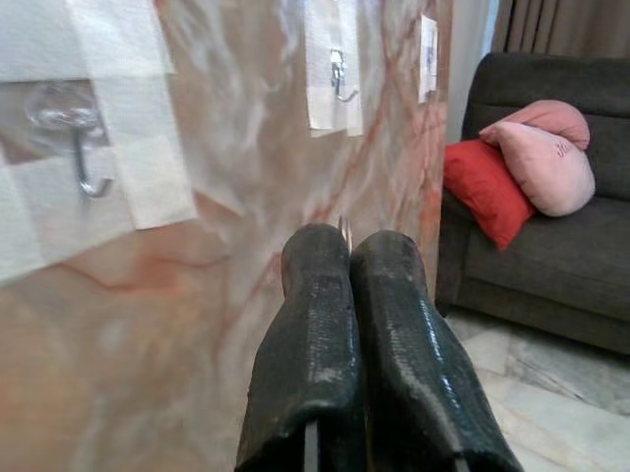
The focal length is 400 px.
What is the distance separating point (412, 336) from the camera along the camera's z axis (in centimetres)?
6.1

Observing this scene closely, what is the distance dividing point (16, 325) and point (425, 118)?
53.6 centimetres

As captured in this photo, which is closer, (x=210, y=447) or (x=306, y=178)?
(x=210, y=447)

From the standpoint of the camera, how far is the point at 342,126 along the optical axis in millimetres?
319

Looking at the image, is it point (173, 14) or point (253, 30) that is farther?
point (253, 30)

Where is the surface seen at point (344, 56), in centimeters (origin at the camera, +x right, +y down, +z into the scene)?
(1.9, -13.8, 30.6)

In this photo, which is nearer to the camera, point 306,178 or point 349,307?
point 349,307

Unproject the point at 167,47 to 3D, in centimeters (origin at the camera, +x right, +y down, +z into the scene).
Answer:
(-6.3, -7.8, 16.3)

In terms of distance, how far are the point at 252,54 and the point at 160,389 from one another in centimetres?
17.6

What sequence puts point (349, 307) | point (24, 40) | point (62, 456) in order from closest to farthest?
1. point (349, 307)
2. point (24, 40)
3. point (62, 456)

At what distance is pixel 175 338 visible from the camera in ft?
0.619

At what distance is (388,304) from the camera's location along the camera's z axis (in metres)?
0.068

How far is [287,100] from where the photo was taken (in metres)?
0.247

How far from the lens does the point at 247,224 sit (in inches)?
8.91

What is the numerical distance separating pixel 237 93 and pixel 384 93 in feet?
0.759

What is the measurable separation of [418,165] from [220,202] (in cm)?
40.5

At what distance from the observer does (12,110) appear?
0.117 m

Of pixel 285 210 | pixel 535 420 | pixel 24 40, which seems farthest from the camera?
pixel 535 420

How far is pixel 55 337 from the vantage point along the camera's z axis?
5.43 inches

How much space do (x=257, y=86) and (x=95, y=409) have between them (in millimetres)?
174

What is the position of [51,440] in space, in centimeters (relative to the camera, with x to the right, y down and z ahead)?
(-9.8, 7.5, 14.2)

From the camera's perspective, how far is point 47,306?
134 mm

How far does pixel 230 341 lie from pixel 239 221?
69 mm
